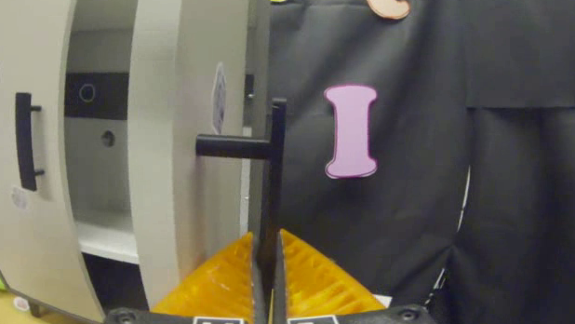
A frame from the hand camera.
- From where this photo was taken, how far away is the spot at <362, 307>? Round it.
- 9 centimeters
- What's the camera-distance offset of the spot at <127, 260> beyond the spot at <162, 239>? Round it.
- 29 centimeters
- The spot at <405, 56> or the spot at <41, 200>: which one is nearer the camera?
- the spot at <41, 200>
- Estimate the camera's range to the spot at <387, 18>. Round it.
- 80 centimeters
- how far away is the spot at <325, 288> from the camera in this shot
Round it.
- 10 centimeters
